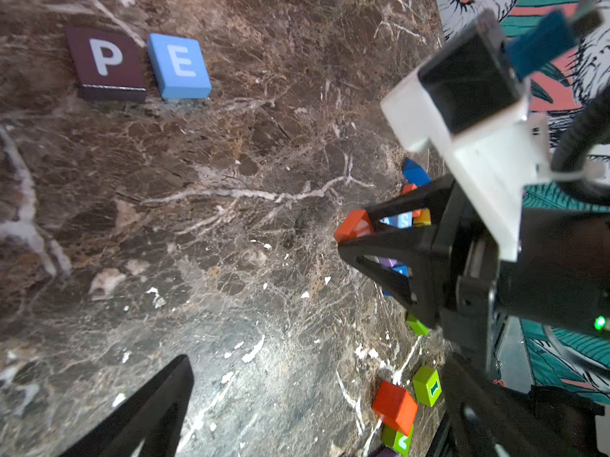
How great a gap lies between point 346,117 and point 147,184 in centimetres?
20.4

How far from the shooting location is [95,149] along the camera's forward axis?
0.475 feet

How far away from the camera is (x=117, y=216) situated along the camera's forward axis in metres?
0.148

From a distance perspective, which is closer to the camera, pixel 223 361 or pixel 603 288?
pixel 603 288

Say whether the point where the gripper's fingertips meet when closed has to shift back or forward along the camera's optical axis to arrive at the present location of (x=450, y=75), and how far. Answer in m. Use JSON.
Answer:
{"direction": "back", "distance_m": 0.019}

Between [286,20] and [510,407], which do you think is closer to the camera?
[510,407]

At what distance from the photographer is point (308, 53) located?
0.815 feet

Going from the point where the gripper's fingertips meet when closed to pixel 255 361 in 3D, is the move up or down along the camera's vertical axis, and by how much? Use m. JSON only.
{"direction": "down", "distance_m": 0.043}

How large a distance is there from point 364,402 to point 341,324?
8.0 cm

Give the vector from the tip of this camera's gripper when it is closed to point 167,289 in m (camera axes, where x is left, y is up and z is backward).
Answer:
(0.087, 0.014, -0.064)

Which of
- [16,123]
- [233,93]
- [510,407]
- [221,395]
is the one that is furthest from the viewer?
[233,93]

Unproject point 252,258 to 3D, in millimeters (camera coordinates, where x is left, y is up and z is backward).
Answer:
(39, -21, -196)

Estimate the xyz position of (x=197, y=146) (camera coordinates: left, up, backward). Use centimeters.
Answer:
(7.3, 5.3, -17.8)

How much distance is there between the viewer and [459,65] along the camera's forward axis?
75 millimetres

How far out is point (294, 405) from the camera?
0.208 m

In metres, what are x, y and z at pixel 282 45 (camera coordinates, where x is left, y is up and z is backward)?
(0.020, 0.155, -0.229)

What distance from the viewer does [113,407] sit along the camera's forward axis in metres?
0.141

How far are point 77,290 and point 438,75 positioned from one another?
0.184 metres

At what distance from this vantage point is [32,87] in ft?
0.431

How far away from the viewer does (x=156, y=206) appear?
160mm

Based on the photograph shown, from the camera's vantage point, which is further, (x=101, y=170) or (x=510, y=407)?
(x=101, y=170)

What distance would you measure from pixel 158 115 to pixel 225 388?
17.3cm

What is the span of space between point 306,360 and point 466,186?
0.603ft

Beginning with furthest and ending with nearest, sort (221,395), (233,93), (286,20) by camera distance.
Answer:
(286,20) > (233,93) > (221,395)

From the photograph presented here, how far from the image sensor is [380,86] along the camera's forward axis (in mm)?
322

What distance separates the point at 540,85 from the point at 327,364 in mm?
589

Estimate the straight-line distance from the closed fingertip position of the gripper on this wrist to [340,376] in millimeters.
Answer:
167
